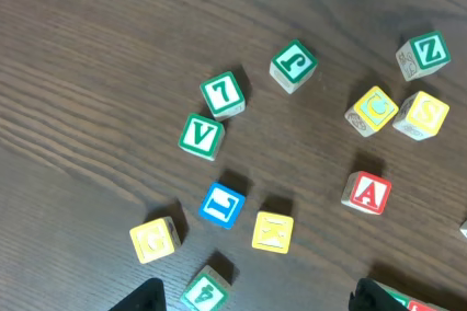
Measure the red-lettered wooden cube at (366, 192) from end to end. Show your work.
Real size ≈ 3.4 cm
Edge pixels: (347, 185), (386, 200)
Apparent size = √((386 - 347)² + (200 - 185)²) = 42 px
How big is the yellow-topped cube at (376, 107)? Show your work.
Real size ≈ 3.8 cm
Edge pixels: (355, 127), (388, 97)
Apparent size = √((388 - 355)² + (127 - 97)²) = 45 px
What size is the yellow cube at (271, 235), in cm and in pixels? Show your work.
Real size ≈ 3.1 cm
Edge pixels: (269, 250), (276, 213)
Apparent size = √((276 - 269)² + (250 - 213)²) = 38 px
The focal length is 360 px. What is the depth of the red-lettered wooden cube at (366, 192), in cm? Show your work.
Depth = focal length · real size / apparent size = 360 · 3.4 / 42 = 29.1 cm
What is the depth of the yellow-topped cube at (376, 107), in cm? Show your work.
Depth = focal length · real size / apparent size = 360 · 3.8 / 45 = 30.4 cm
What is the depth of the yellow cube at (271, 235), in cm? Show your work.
Depth = focal length · real size / apparent size = 360 · 3.1 / 38 = 29.4 cm
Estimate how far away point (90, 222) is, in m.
0.32
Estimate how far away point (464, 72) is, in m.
0.34
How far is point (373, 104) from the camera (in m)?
0.30
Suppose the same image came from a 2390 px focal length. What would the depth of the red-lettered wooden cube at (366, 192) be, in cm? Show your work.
Depth = focal length · real size / apparent size = 2390 · 3.4 / 42 = 193.5 cm
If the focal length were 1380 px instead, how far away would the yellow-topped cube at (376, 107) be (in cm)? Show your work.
Depth = focal length · real size / apparent size = 1380 · 3.8 / 45 = 116.5 cm
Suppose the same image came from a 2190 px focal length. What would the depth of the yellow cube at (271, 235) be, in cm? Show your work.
Depth = focal length · real size / apparent size = 2190 · 3.1 / 38 = 178.7 cm
